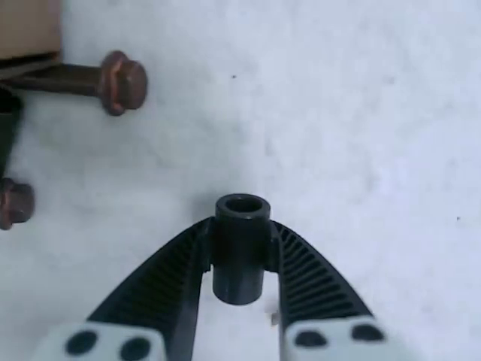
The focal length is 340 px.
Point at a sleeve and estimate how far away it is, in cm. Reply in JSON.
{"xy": [239, 259], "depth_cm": 11.5}
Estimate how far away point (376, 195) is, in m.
0.138
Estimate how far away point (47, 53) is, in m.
0.111
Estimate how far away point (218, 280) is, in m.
0.121
